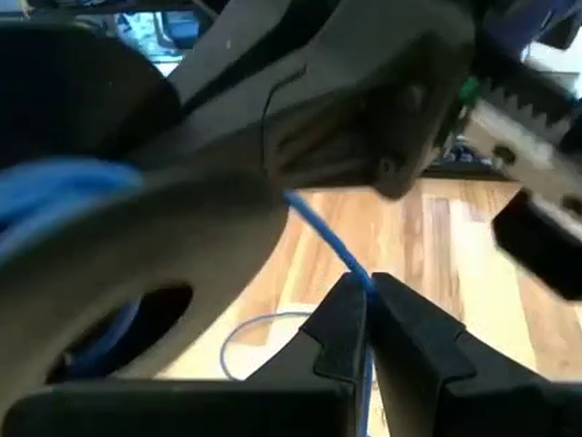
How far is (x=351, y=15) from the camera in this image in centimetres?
9.6

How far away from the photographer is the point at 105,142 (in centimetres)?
8.4

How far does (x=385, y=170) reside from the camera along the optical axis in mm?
123

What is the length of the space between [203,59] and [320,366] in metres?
0.07

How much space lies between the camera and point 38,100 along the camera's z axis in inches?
2.78

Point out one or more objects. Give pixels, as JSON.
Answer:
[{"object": "thin cord", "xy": [332, 238]}, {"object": "big flange", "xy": [218, 245]}]

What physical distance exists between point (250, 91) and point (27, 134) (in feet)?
0.14

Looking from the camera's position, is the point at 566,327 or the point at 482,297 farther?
the point at 482,297

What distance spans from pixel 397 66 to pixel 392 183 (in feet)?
0.12

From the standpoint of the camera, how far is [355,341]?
0.07 m

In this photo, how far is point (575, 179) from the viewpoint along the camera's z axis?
98 mm

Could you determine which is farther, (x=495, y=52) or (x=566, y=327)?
(x=566, y=327)

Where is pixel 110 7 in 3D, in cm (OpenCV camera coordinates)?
(-72.1, -84.6, 180.6)

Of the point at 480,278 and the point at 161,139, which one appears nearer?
the point at 161,139

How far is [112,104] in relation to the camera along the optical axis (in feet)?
0.27

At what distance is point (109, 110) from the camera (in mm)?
81

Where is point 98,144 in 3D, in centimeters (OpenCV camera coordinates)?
(-3.5, -1.4, 8.3)

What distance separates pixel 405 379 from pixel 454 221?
17.32 inches
